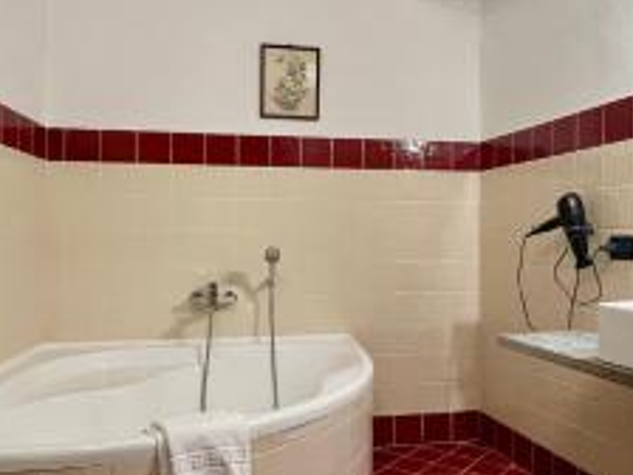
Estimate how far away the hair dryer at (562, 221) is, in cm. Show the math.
Opposite edges: (530, 228), (592, 264)
Actual size: about 24.6 cm
Size in the image = sqrt((592 - 530)^2 + (264 - 228)^2) = 72 px
Focal length: about 610 px
Distance = focal length * actual size / size in the image = 610 * 24.6 / 72 = 208.4 cm
